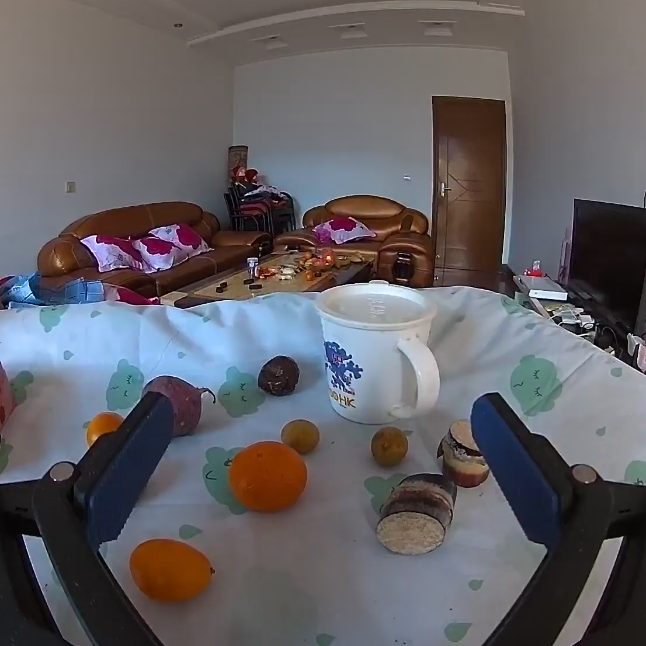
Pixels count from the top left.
the white mug located at (381, 367) or the dark purple fruit located at (280, 372) in front = the white mug
the dark purple fruit located at (280, 372) width across = 3.7 cm
distance between the dark purple fruit located at (280, 372) and the white mug located at (381, 367) = 10.4 cm
